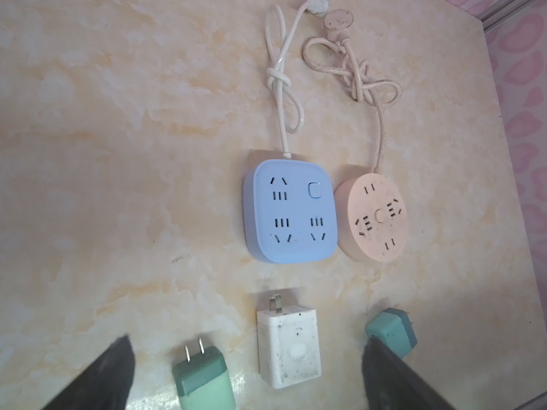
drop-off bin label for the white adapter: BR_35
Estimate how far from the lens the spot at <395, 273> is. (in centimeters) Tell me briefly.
Its depth is about 36 cm.
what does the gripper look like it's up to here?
It seems to be getting ready to pick up or sort plugs and adapters.
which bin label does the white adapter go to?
BR_35
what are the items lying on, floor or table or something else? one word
floor
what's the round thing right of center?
pink power strip
